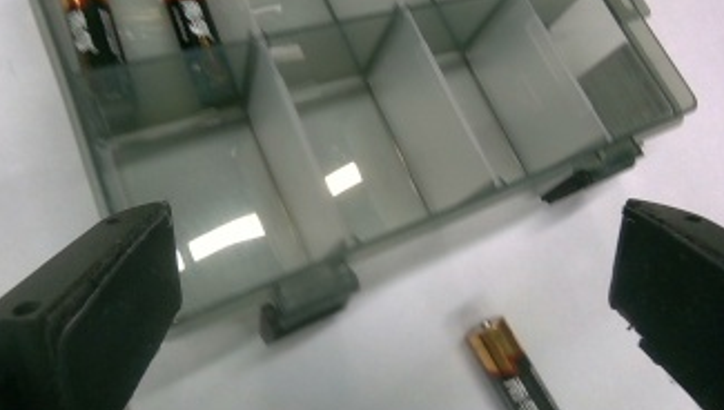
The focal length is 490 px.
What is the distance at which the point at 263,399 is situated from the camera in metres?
0.142

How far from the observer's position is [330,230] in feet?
0.422

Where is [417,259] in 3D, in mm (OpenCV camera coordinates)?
(19, 19, 171)

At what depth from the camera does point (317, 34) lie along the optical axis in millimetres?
141

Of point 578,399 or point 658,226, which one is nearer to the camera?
point 658,226

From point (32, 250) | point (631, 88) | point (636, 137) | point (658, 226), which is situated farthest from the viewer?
point (631, 88)

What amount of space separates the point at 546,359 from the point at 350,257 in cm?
9.6

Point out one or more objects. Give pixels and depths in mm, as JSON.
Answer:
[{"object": "loose battery", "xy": [526, 391], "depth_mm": 155}]

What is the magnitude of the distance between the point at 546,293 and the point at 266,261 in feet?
0.344

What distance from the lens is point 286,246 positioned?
15.7cm

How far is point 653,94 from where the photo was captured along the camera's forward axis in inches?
7.34

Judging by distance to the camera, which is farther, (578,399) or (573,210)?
(573,210)

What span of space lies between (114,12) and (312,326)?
12.6 centimetres

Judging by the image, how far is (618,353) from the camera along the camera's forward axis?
0.609 feet

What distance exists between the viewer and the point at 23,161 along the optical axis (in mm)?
140

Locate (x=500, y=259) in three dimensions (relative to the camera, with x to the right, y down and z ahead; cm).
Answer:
(5.1, 2.0, 18.1)

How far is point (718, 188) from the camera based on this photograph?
23.0cm

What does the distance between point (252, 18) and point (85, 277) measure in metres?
0.091
